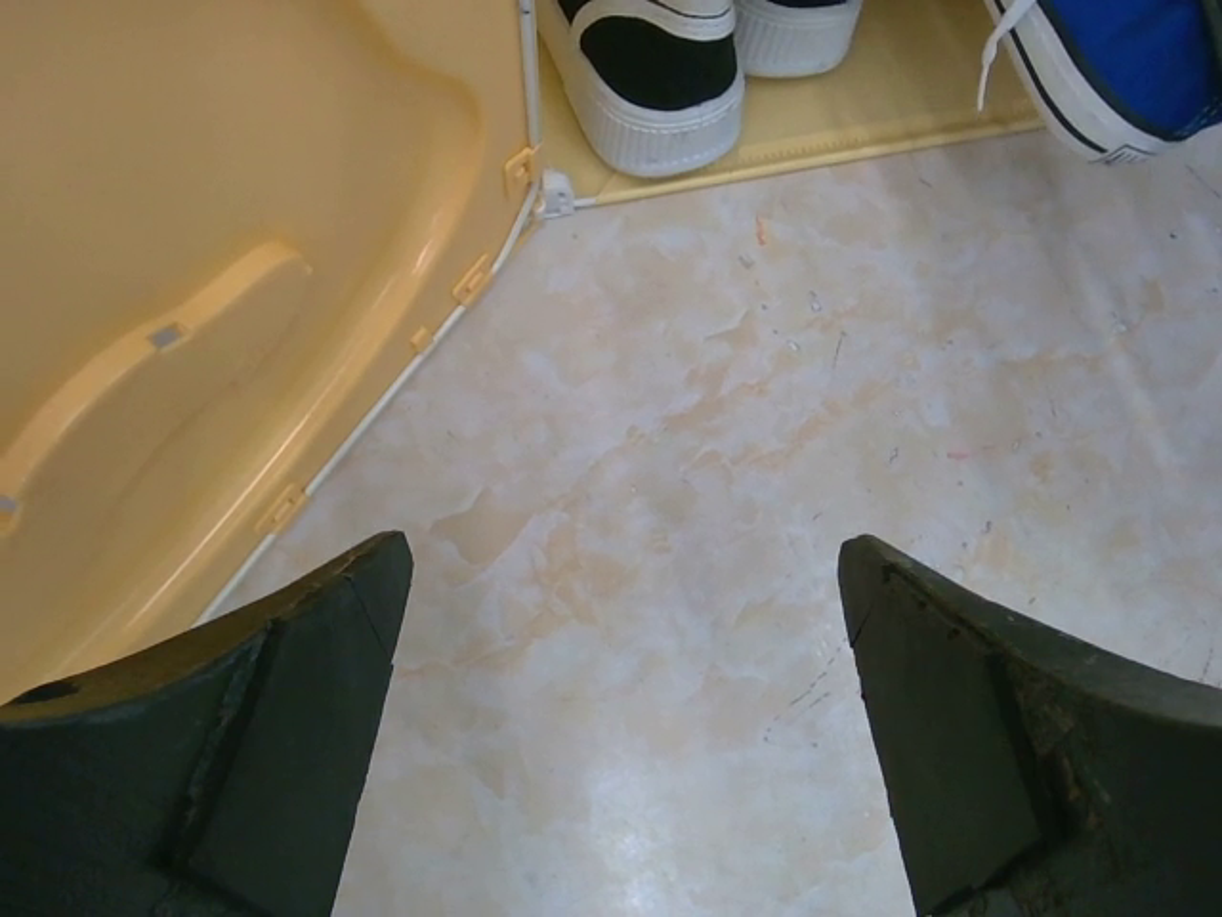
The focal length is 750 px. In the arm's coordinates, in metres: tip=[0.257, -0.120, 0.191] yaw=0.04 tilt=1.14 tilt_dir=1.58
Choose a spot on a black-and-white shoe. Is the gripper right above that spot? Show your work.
Black-and-white shoe: at (652, 75)
Spot straight below the gripper: (605, 612)
Error right in the picture ≈ 0.017 m
Error up in the picture ≈ 0.214 m
Picture right, in the arm's axes = (cos(yaw), sin(yaw)) = (cos(0.04), sin(0.04)) = (0.999, 0.040)
Picture up, in the arm's axes = (-sin(yaw), cos(yaw)) = (-0.040, 0.999)
Move = error right × picture right + error up × picture up = 0.017 × (0.999, 0.040) + 0.214 × (-0.040, 0.999) = (0.008, 0.214) m
New position = tip + move = (0.257, -0.120) + (0.008, 0.214) = (0.265, 0.094) m
Distance to move = √(0.008² + 0.214²) = 0.214 m
Lined up (within 0.02 m)? 0.214 ≥ 0.02, so no
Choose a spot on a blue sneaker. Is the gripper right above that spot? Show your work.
Blue sneaker: at (1121, 75)
Spot straight below the gripper: (605, 612)
Error right in the picture ≈ 0.192 m
Error up in the picture ≈ 0.193 m
Picture right, in the arm's axes = (cos(yaw), sin(yaw)) = (cos(0.04), sin(0.04)) = (0.999, 0.040)
Picture up, in the arm's axes = (-sin(yaw), cos(yaw)) = (-0.040, 0.999)
Move = error right × picture right + error up × picture up = 0.192 × (0.999, 0.040) + 0.193 × (-0.040, 0.999) = (0.184, 0.200) m
New position = tip + move = (0.257, -0.120) + (0.184, 0.200) = (0.441, 0.080) m
Distance to move = √(0.184² + 0.200²) = 0.272 m
Lined up (within 0.02 m)? 0.272 ≥ 0.02, so no
